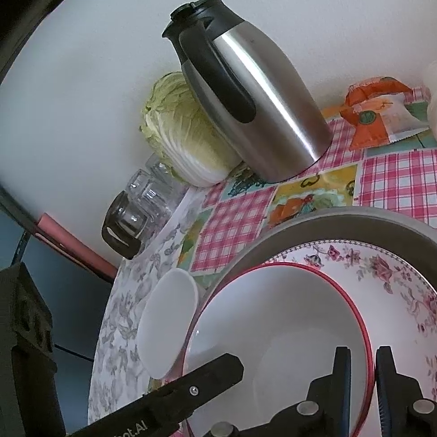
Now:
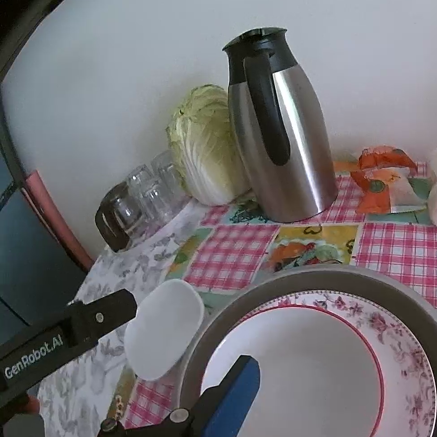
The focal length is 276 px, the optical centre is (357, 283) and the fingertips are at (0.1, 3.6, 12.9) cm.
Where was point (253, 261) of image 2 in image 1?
[253, 229]
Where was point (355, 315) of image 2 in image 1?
[353, 264]
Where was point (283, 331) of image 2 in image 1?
[261, 299]
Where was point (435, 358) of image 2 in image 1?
out of view
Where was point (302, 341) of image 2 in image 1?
[284, 306]
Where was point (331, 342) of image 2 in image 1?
[312, 302]
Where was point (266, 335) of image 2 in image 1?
[243, 307]
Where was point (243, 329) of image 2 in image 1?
[215, 306]
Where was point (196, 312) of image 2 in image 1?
[192, 297]
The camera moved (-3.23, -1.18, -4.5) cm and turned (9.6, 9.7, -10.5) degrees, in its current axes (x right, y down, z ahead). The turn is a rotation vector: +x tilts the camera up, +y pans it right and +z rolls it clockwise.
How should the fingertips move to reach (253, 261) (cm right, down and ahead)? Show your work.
In image 1: (253, 229)
Lens distortion: small
Corrected for the turn = (253, 229) rotated by (-9.6, -9.7, 10.5) degrees = (208, 250)
Parallax in x = 208 - 253 = -45 px
Pixels from centre = 208 - 357 = -149 px
Depth = (focal length * move right - pixels from centre * move ahead) / parallax = (276 * (-3.23) - (-149) * (-4.5)) / (-45) = (-891.48 - 670.5) / (-45) = -1561.98 / (-45) = 34.7 cm
Right of the camera ≈ -13.8 cm
Down from the camera ≈ -3.0 cm
From the fingertips = (right, down, depth) - fingertips = (-13.8, -3.0, 34.7) - (0.1, 3.6, 12.9) = (-13.9, -6.6, 21.8) cm
Between the fingers? no
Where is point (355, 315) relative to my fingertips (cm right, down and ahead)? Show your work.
In image 1: (353, 264)
Lens distortion: small
Corrected for the turn = (353, 264) rotated by (-9.6, -9.7, 10.5) degrees = (305, 306)
Parallax in x = 305 - 355 = -50 px
Pixels from centre = 305 - 357 = -52 px
Depth = (focal length * move right - pixels from centre * move ahead) / parallax = (276 * (-3.23) - (-52) * (-4.5)) / (-50) = (-891.48 - 234) / (-50) = -1125.48 / (-50) = 22.5 cm
Right of the camera = (x - centre x) * depth / focal length = (355 - 357) * 22.5 / 276 = -0.2 cm
Down from the camera = (y - centre y) * depth / focal length = (315 - 283) * 22.5 / 276 = 2.6 cm
From the fingertips = (right, down, depth) - fingertips = (-0.2, 2.6, 22.5) - (0.1, 3.6, 12.9) = (-0.3, -1.0, 9.6) cm
Between the fingers? no
